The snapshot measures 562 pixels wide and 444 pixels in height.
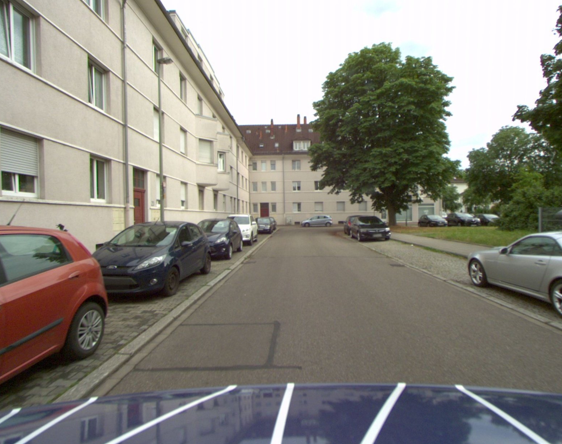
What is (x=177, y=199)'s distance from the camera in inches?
682

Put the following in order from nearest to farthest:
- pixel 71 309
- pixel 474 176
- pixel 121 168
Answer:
pixel 71 309
pixel 121 168
pixel 474 176

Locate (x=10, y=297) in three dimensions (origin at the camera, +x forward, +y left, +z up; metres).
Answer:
(2.89, 2.30, -0.64)

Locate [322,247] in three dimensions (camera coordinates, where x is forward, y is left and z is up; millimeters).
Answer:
(16602, -2159, -1313)

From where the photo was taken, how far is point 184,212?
59.9 ft

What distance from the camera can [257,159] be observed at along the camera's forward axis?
4714 cm

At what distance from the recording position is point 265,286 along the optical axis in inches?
312

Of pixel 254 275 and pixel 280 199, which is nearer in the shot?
pixel 254 275

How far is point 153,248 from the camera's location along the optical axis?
26.6ft

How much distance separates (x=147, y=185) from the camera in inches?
552

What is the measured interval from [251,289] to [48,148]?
246 inches

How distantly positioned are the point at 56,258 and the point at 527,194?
23.0 metres

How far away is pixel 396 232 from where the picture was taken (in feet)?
82.7

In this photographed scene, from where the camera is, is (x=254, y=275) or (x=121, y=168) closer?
(x=254, y=275)

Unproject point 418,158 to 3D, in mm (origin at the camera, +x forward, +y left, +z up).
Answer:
(27112, -11651, 5355)

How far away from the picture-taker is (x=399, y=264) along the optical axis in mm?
11379

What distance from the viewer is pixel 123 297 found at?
19.4 ft

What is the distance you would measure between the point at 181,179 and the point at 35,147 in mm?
9920

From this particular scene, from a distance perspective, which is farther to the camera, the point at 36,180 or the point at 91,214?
the point at 91,214

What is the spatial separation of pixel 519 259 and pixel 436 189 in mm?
23403

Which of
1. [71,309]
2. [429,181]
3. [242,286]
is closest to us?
[71,309]

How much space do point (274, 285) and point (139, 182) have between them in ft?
28.0

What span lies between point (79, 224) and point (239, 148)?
29298mm
